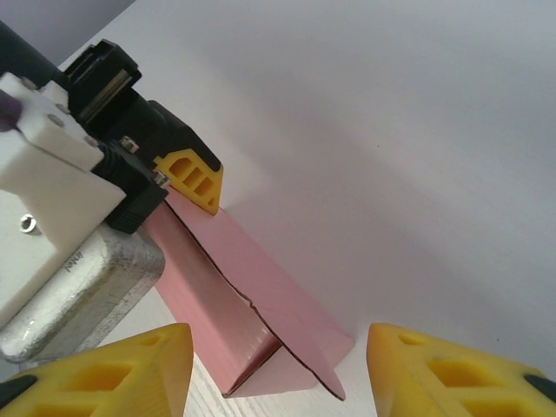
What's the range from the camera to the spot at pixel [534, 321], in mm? 185
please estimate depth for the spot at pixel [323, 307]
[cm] 22.8
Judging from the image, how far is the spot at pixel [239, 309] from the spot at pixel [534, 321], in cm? 16.5
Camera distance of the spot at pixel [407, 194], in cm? 24.4
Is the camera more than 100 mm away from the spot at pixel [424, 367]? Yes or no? no
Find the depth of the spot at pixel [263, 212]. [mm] 279
